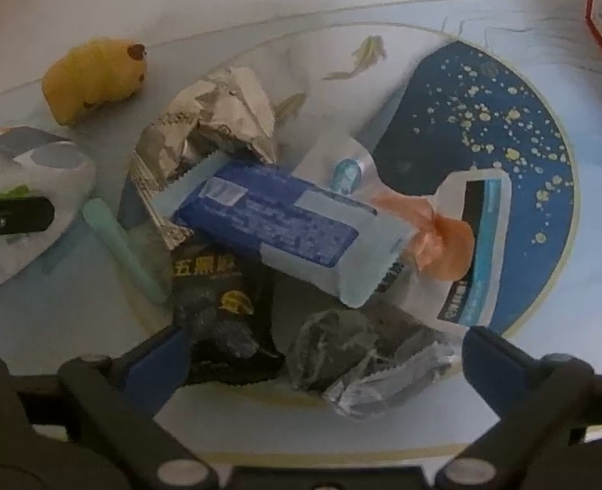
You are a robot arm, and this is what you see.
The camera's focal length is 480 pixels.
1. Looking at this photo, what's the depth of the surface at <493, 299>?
Around 17.0cm.
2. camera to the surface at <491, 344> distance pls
Around 11.1cm.
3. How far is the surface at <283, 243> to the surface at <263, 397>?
Around 6.3cm.
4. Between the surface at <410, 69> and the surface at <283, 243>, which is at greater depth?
The surface at <410, 69>.
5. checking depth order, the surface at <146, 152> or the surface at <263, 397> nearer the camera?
The surface at <263, 397>.
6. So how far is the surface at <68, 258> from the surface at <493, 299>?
Around 22.0cm.
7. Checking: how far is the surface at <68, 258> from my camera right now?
Around 25.5cm.
